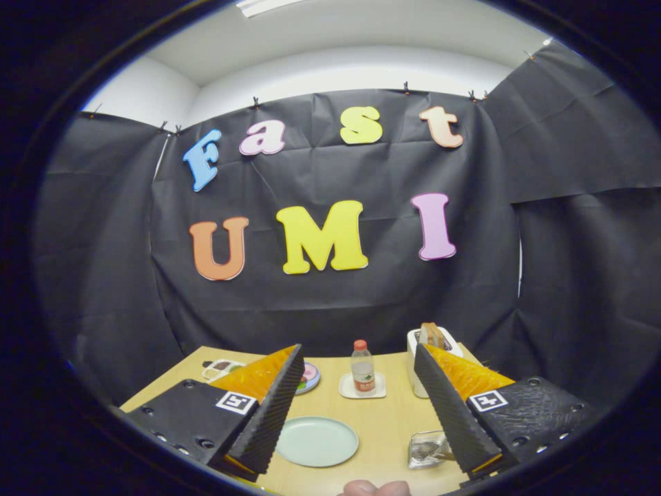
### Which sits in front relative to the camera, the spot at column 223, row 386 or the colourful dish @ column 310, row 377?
the spot at column 223, row 386

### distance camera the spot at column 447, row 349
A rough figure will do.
~444 mm

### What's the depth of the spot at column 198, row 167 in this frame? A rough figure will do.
~938 mm

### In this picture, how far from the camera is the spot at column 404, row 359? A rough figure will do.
~684 mm

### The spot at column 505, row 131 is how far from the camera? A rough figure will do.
~620 mm

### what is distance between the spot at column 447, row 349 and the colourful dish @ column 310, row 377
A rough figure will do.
~441 mm

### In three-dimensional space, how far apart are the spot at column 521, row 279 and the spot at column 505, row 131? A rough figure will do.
~785 mm

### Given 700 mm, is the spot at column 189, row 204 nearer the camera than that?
no

